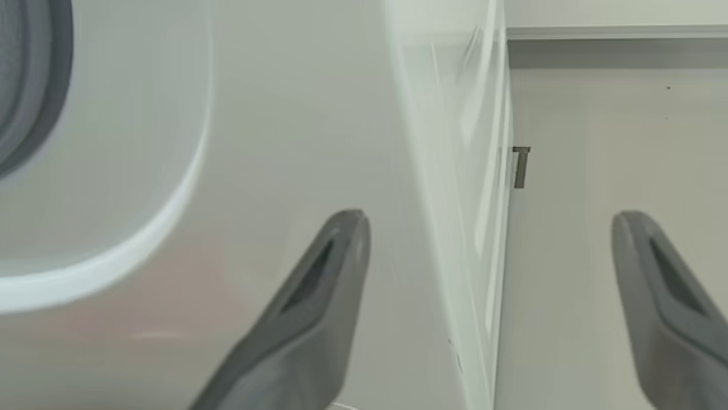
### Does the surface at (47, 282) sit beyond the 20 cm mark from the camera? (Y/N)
Y.

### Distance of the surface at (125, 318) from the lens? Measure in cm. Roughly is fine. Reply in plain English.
The scene depth at the surface at (125, 318) is 37 cm.

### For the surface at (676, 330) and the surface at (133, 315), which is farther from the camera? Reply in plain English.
Of the surface at (676, 330) and the surface at (133, 315), the more remote from the camera is the surface at (133, 315).

